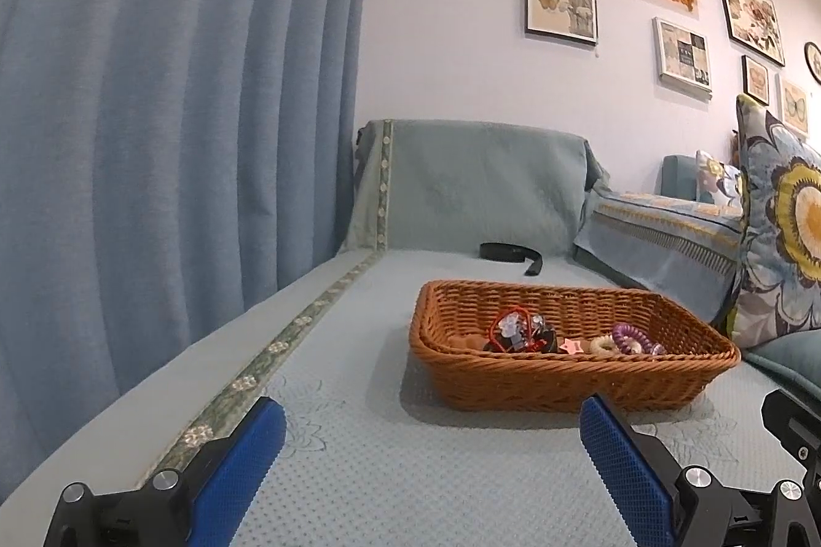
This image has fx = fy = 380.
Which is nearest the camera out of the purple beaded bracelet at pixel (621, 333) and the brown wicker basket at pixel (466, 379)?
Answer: The brown wicker basket.
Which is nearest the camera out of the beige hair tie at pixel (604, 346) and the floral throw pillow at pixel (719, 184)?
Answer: The beige hair tie.
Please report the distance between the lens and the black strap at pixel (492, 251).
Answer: 109.6 cm.
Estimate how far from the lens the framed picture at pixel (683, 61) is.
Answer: 114.7 cm.
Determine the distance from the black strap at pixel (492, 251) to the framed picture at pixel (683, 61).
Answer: 129.3 cm.
